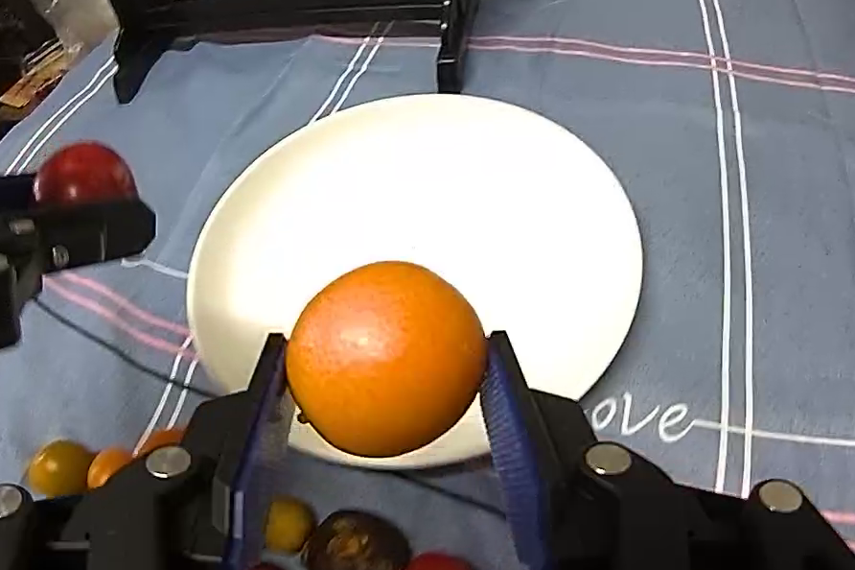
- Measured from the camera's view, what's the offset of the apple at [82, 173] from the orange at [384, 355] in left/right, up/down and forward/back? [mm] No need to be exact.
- left 94 millimetres / up 35 millimetres / forward 67 millimetres
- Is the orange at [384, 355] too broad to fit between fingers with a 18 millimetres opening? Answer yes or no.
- yes
